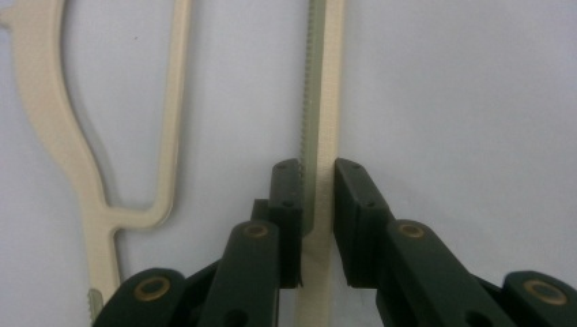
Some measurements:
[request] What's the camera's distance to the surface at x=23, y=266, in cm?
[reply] about 11 cm
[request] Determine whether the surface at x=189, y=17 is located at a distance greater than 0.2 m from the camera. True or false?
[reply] false
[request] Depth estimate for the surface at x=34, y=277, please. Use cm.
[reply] about 11 cm
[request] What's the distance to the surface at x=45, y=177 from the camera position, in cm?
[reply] about 12 cm
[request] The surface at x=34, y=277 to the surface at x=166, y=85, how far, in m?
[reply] about 0.09 m
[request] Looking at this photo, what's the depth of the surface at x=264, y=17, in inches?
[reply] about 5 in
